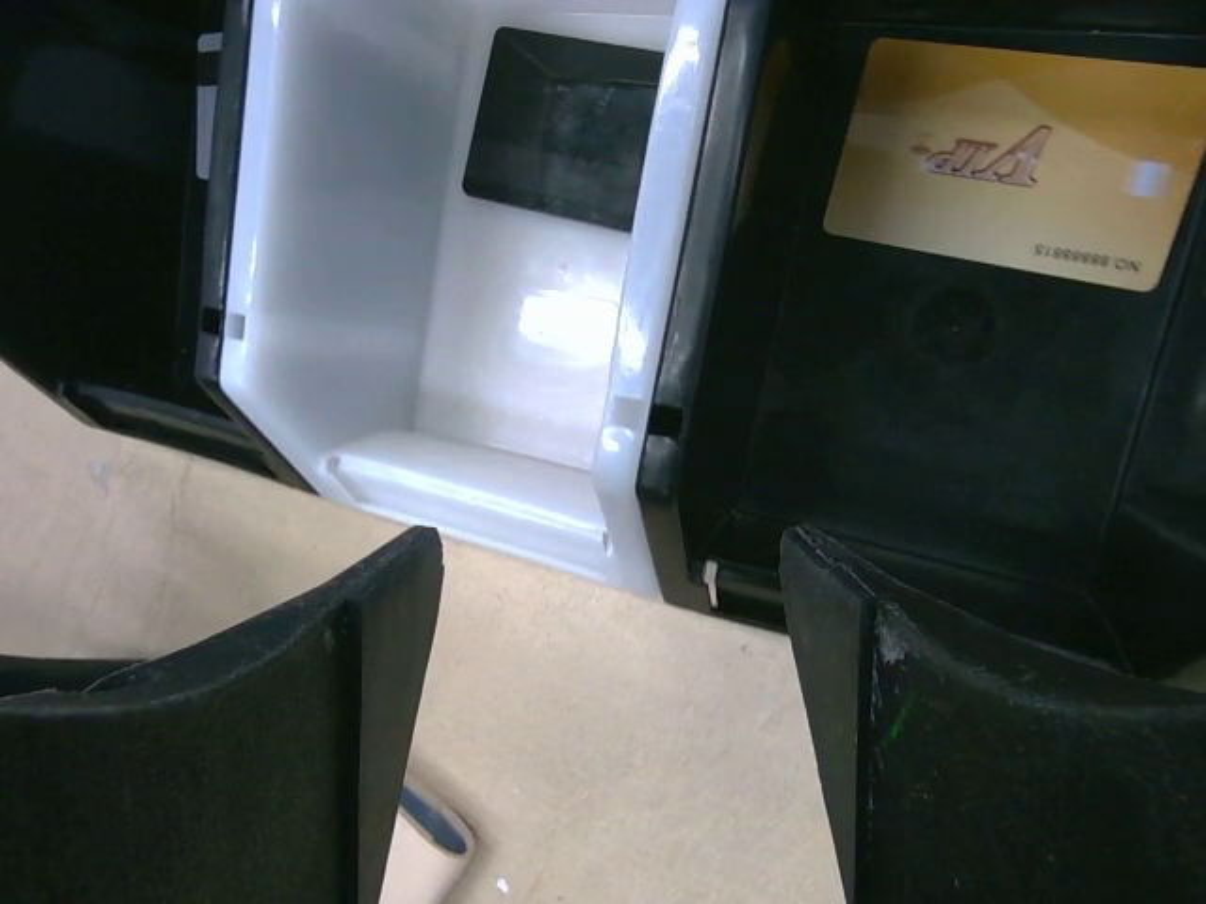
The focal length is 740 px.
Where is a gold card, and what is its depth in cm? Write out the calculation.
Position in the image: (1052, 164)
Endpoints: (1000, 264), (1039, 53)
Apparent size = sqrt((1039 - 1000)^2 + (264 - 53)^2) = 215 px
Physical size: about 5.4 cm
Depth = focal length * physical size / apparent size = 740 * 5.4 / 215 = 18.6 cm
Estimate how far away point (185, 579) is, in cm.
32.3
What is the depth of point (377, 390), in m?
0.246
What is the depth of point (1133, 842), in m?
0.054
